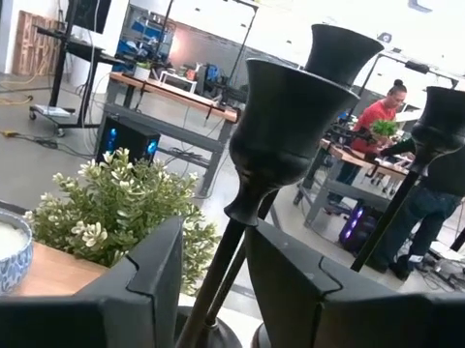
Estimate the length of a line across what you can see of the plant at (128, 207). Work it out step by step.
True size ~ 10.2 cm
Endpoints: (108, 266), (145, 161)
Size in pixels = sqrt((145 - 108)**2 + (266 - 161)**2) = 111 px
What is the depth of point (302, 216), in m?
3.447
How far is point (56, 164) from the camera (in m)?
2.621
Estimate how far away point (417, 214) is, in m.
2.644
